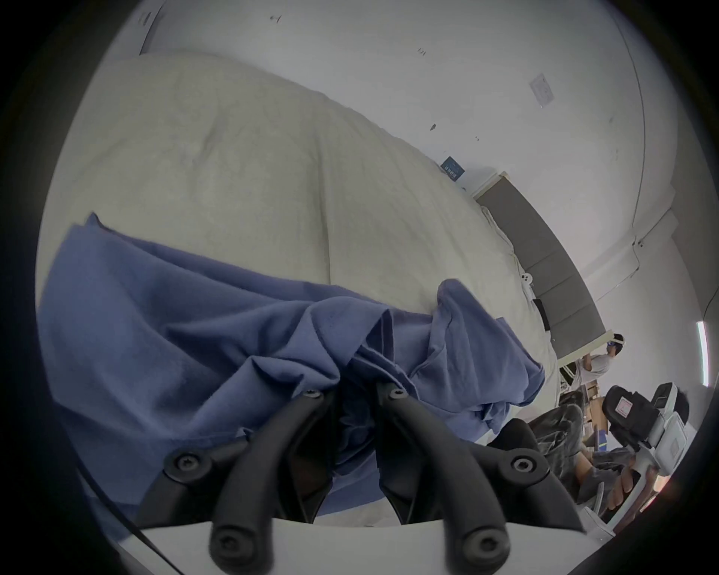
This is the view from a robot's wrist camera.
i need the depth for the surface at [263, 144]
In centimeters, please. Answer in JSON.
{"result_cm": 19.2}

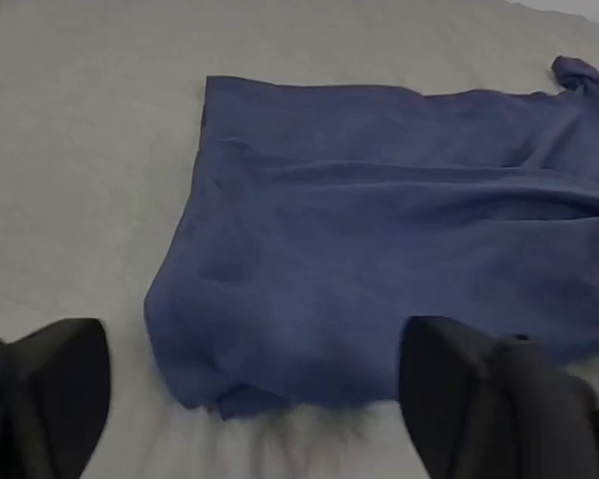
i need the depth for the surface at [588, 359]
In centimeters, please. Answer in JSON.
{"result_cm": 22.8}

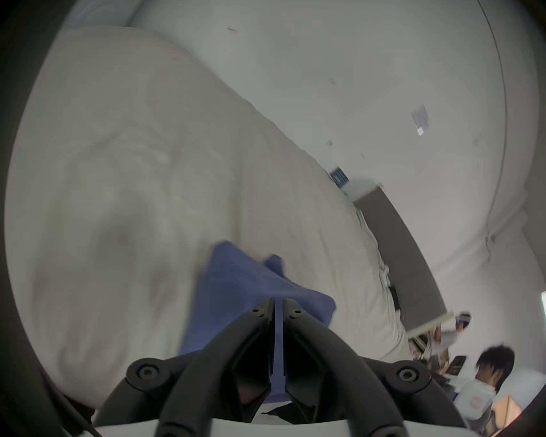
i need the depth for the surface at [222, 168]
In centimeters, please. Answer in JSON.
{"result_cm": 33.5}

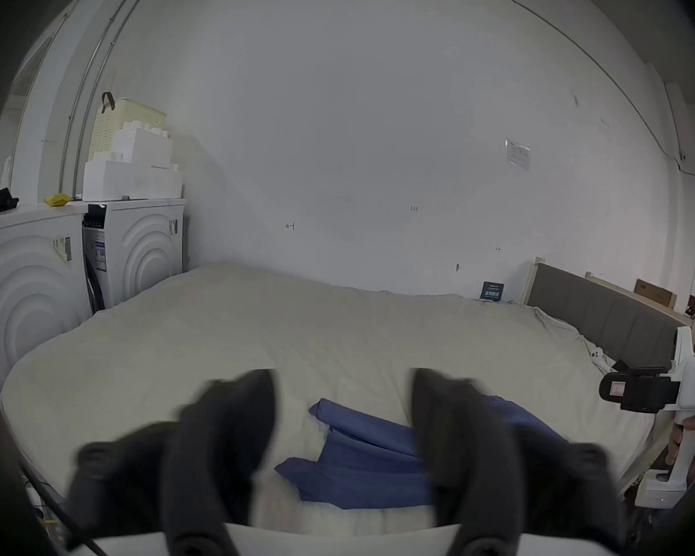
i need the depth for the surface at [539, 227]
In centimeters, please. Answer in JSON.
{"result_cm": 130.1}

